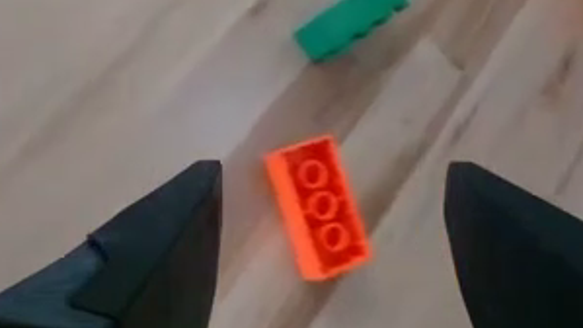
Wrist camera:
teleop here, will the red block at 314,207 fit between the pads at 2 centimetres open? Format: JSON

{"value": false}

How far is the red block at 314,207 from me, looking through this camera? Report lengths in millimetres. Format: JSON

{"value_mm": 320}

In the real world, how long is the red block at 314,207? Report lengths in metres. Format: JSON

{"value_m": 0.068}

